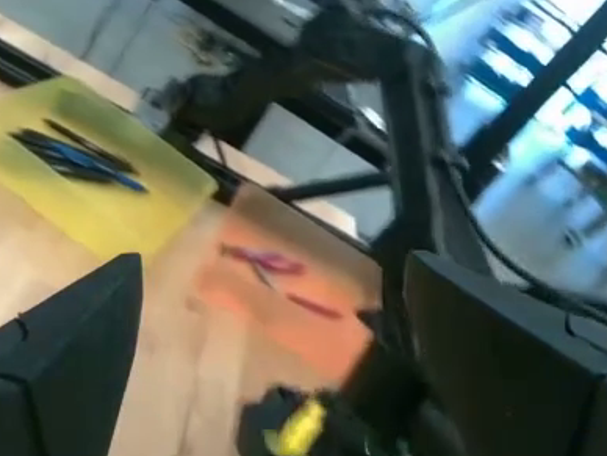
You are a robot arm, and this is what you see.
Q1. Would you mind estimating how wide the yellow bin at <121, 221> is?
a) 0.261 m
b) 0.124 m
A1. a

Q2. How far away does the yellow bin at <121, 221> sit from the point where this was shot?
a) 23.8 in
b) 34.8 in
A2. a

